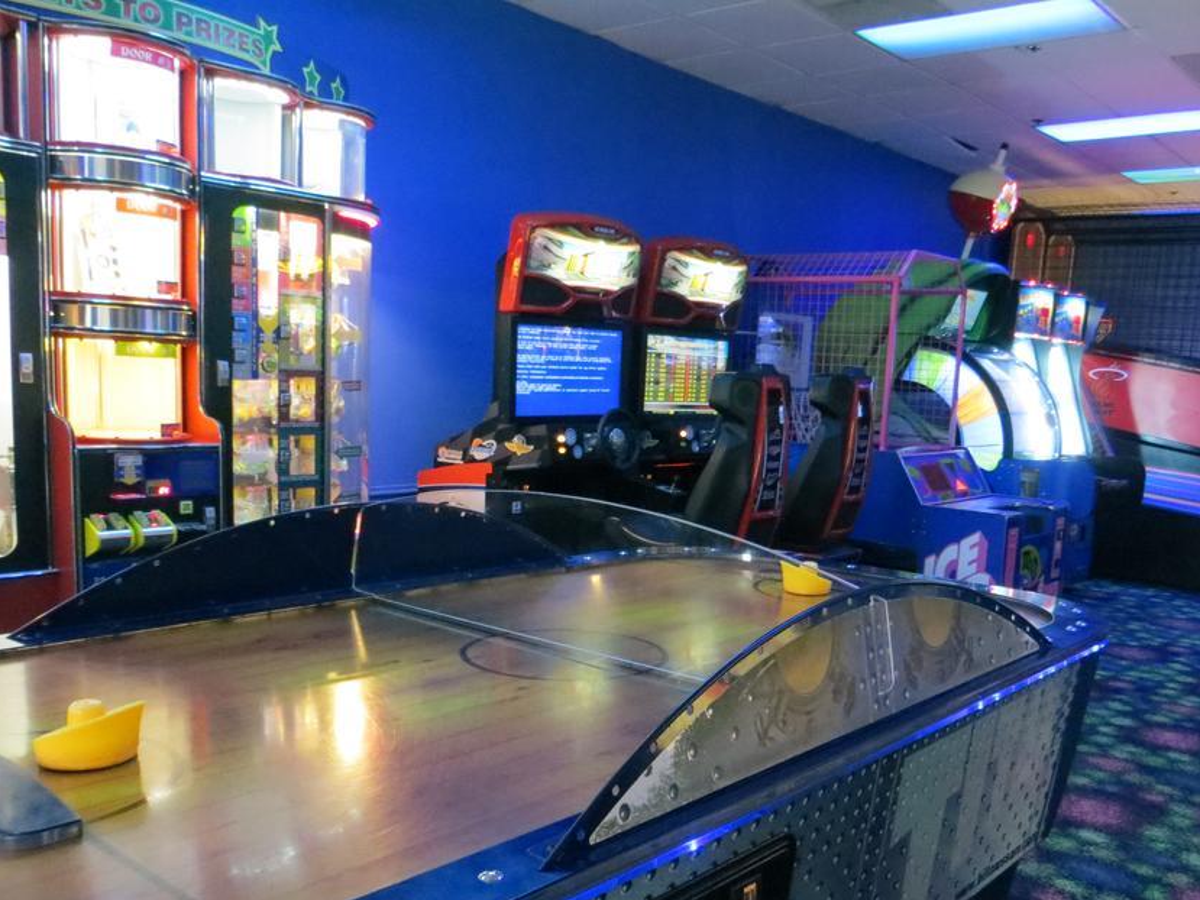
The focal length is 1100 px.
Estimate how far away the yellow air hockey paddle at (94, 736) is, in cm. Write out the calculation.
Endpoints: (33, 739), (140, 739)
Actual size ≈ 10.3 cm
Size in pixels = 140 - 33 = 107 px
Depth = focal length * actual size / size in pixels = 1100 * 10.3 / 107 = 105.9 cm
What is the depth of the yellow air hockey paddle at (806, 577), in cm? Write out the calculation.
Endpoints: (780, 577), (831, 582)
Actual size ≈ 9.8 cm
Size in pixels = sqrt((831 - 780)^2 + (582 - 577)^2) = 51 px
Depth = focal length * actual size / size in pixels = 1100 * 9.8 / 51 = 211.4 cm
